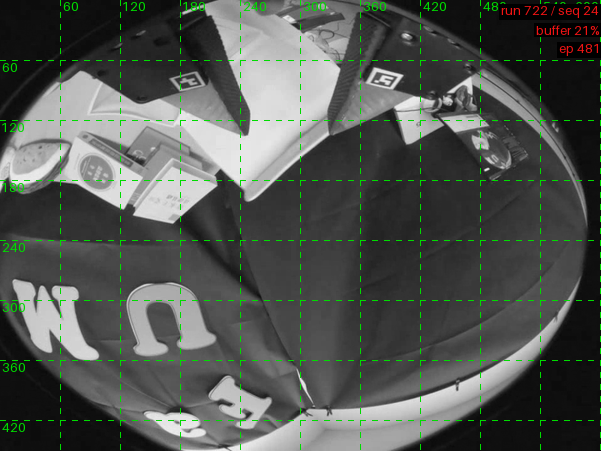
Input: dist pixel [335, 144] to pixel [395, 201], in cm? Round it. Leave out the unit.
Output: 41
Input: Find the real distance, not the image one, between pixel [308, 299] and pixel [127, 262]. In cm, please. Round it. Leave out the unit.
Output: 73
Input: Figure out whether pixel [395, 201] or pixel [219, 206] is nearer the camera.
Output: pixel [395, 201]
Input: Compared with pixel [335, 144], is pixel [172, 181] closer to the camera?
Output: Yes.
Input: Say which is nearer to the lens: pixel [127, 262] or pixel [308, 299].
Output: pixel [127, 262]
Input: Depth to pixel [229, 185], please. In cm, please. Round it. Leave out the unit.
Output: 102
